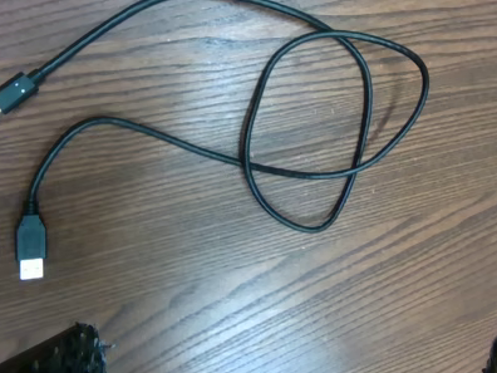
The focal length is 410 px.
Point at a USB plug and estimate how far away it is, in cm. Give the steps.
Location: (30, 234)
Opposite edges: (31, 212), (31, 279)
Size in the image = 279 - 212 = 67 px
Actual size ≈ 4.1 cm
Distance = focal length · actual size / size in the image = 410 · 4.1 / 67 = 25.1 cm
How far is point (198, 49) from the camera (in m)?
0.253
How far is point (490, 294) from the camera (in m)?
0.379
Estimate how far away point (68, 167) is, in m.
0.247
